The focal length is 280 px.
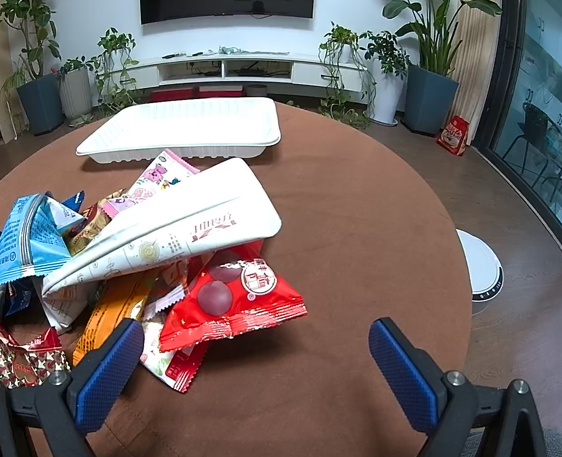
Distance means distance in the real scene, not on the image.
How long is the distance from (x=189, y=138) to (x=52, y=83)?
2.29 metres

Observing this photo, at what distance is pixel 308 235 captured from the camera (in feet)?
0.81

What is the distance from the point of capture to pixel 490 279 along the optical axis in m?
0.42

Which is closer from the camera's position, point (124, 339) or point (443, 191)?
point (124, 339)

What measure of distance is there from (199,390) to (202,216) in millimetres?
102

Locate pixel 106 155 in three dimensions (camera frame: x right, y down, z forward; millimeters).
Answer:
(-236, -105, 311)

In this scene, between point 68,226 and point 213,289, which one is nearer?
point 213,289

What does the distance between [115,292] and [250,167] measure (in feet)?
0.74

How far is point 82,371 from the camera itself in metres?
0.06

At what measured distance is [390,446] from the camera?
114mm

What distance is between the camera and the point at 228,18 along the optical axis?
1.65 m

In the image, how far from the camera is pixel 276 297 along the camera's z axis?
13.7 cm

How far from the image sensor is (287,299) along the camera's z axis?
137 mm

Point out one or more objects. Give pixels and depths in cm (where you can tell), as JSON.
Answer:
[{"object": "long white packet", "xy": [174, 234], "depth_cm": 13.3}, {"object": "white tray", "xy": [182, 128], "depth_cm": 41.2}, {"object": "pink packet", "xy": [161, 184]}, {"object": "red packet", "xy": [237, 297], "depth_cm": 13.6}]

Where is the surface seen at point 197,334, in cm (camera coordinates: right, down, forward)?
(-4.2, 5.4, 12.8)

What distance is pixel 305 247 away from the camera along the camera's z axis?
234 mm

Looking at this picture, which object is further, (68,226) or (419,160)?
(419,160)

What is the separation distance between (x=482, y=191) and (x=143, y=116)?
1.88 metres
